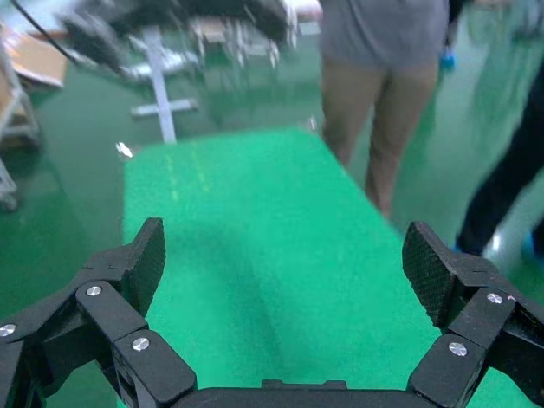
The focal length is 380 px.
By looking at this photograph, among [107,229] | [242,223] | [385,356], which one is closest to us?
[385,356]

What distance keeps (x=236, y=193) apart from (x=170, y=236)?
0.662ft

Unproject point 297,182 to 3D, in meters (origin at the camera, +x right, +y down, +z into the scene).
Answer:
(0.065, -0.056, 0.979)

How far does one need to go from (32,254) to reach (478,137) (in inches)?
96.53

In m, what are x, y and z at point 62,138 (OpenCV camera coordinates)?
(-1.279, -0.403, 2.275)

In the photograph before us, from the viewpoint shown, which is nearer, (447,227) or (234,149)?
(234,149)

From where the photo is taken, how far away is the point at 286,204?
917 millimetres

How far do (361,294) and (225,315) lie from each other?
0.255 meters

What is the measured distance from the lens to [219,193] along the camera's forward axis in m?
0.961

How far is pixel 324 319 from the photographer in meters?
0.669

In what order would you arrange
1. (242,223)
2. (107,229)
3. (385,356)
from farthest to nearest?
(107,229), (242,223), (385,356)

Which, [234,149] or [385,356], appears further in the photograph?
[234,149]

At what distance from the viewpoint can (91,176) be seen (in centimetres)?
194.9

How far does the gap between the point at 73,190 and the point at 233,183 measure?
124.7 centimetres

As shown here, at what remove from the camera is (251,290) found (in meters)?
0.723

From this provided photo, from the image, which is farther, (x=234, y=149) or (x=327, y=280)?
(x=234, y=149)

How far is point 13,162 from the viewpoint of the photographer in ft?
6.903

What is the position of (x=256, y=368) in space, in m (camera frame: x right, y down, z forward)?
(-0.024, 0.265, 0.602)

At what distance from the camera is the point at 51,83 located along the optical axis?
2845mm

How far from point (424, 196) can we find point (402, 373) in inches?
57.92

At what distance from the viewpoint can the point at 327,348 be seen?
0.627 metres

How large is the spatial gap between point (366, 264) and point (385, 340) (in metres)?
0.168

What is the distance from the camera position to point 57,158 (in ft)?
6.898
